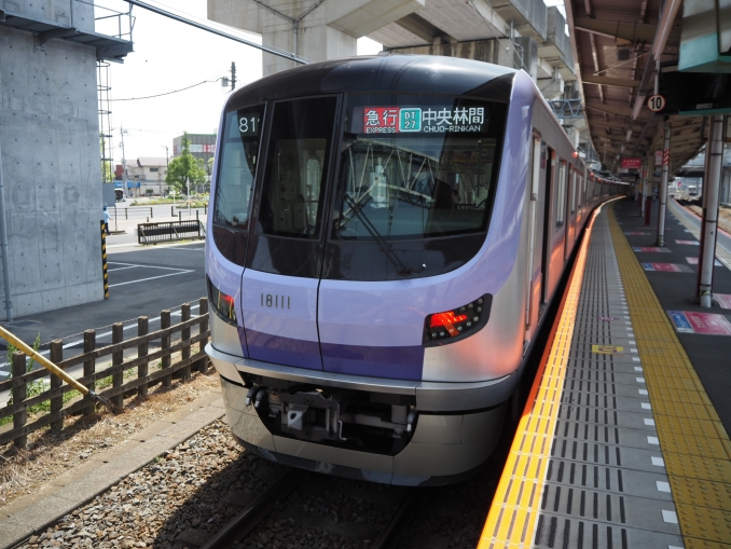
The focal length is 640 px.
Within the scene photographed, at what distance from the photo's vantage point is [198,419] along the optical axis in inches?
252

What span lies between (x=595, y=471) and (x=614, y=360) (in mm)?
2648

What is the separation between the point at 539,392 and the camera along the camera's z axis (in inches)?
204

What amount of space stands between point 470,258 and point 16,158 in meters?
10.4

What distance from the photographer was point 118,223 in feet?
116

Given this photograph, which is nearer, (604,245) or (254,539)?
(254,539)

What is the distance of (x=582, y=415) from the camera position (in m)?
4.75

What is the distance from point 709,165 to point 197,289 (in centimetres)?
1031

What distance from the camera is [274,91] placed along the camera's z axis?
4.64 meters

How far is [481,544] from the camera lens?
10.0 ft

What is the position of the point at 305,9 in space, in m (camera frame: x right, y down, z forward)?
(-1.53, -6.76, 16.41)

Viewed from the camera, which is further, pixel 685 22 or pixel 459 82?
pixel 685 22

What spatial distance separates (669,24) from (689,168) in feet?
224

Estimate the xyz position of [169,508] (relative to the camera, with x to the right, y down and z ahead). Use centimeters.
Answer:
(-143, 170, 469)

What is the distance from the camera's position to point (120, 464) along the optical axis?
5.38 metres

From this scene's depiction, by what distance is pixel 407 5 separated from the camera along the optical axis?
1633 cm

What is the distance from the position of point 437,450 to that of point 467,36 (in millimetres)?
23165

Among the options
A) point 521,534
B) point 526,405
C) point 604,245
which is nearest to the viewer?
point 521,534

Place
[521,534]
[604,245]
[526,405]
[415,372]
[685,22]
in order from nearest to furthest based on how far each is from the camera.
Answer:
[521,534] < [415,372] < [526,405] < [685,22] < [604,245]

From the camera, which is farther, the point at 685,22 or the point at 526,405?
the point at 685,22

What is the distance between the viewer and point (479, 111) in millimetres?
4270

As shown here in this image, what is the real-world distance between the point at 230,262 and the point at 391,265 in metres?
1.26

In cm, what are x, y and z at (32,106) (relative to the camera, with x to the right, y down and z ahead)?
(-608, -307, 1175)
